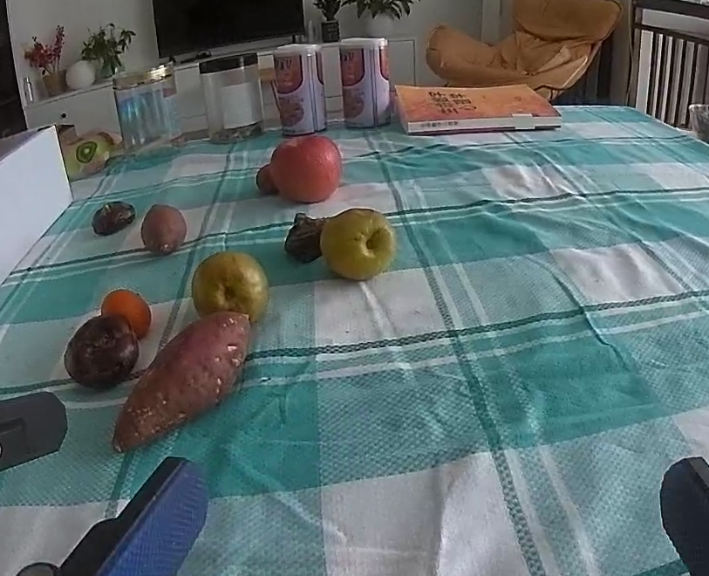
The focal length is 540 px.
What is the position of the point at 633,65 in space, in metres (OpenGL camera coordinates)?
(1.263, 1.064, -2.107)

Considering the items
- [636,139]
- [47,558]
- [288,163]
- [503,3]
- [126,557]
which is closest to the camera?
[126,557]

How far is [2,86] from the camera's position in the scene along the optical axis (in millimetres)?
2627

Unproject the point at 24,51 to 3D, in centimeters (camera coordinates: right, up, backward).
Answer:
(-203.7, 140.7, -257.1)

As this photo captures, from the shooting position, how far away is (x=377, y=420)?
25.3 cm

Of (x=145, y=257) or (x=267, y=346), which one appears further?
(x=145, y=257)

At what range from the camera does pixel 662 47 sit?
1.929m

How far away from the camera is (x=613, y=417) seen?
0.765 feet

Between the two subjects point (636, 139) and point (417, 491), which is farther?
point (636, 139)

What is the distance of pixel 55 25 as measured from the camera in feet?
8.510

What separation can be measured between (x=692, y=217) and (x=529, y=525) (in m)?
0.355

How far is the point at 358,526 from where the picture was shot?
0.202 m

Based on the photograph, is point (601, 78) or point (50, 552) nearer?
point (50, 552)

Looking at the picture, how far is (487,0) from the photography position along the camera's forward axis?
259.8cm

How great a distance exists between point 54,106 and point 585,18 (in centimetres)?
289.5

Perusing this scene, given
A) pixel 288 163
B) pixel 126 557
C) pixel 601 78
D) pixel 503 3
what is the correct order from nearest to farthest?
1. pixel 126 557
2. pixel 288 163
3. pixel 601 78
4. pixel 503 3

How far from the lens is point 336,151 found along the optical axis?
484 mm

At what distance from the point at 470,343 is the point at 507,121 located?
1.442 feet

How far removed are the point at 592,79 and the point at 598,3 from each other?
0.435 m

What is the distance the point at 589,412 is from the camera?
238mm

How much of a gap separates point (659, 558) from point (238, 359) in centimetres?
22.0

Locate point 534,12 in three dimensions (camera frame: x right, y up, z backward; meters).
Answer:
(0.820, 1.341, -2.244)

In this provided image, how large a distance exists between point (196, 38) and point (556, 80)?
202.0 centimetres
